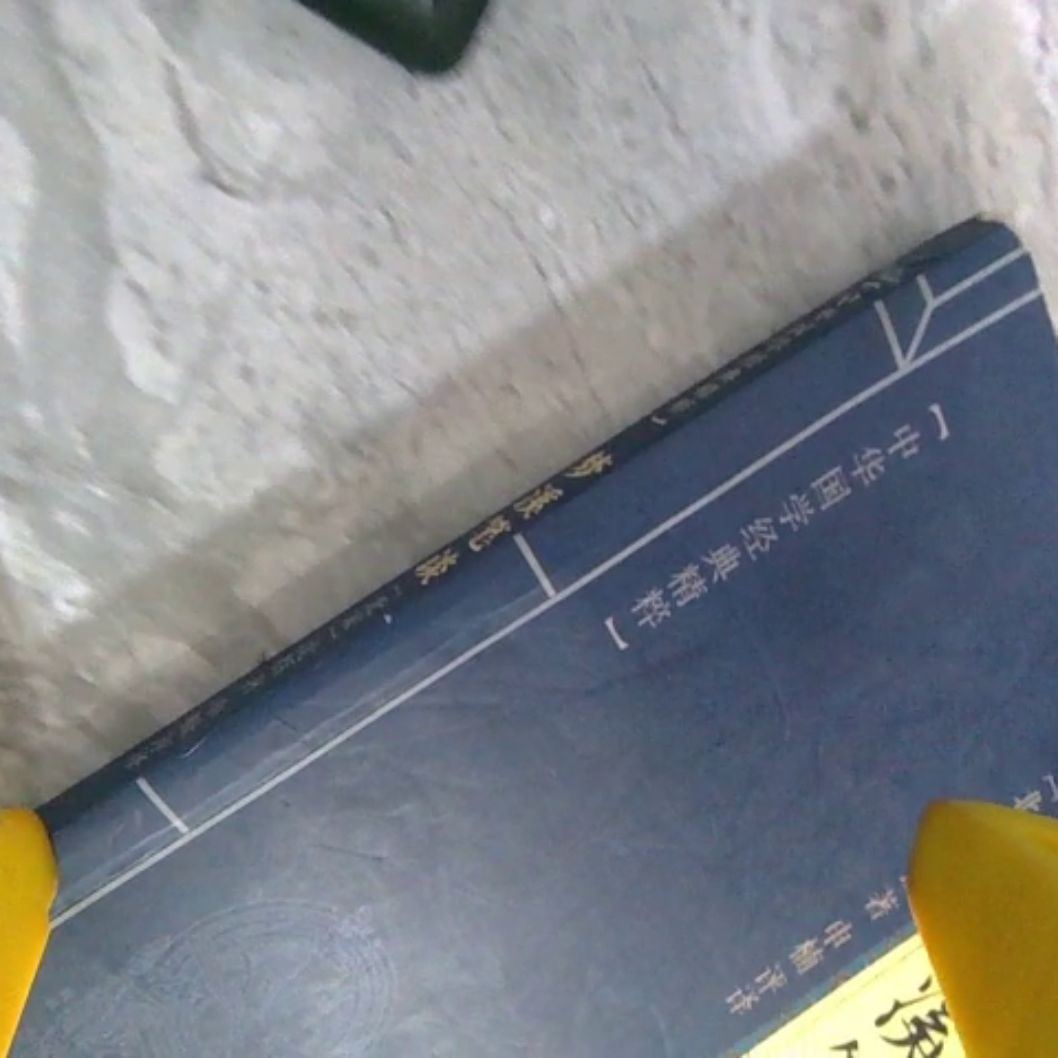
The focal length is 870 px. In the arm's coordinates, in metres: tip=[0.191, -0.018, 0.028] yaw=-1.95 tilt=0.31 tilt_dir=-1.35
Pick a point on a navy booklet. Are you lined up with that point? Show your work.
Navy booklet: at (580, 794)
Going straight down, the gripper lands at: (453, 806)
Error right in the picture ≈ 0.017 m
Error up in the picture ≈ -0.001 m
Picture right, in the arm's axes = (cos(yaw), sin(yaw)) = (cos(-1.95), sin(-1.95)) = (-0.370, -0.929)
Picture up, in the arm's axes = (-sin(yaw), cos(yaw)) = (0.929, -0.370)
Move = error right × picture right + error up × picture up = 0.017 × (-0.370, -0.929) + (-0.001) × (0.929, -0.370) = (-0.007, -0.015) m
New position = tip + move = (0.191, -0.018) + (-0.007, -0.015) = (0.184, -0.033) m
Distance to move = √((-0.007)² + (-0.015)²) = 0.017 m
Lined up (within 0.02 m)? 0.017 < 0.02, so yes
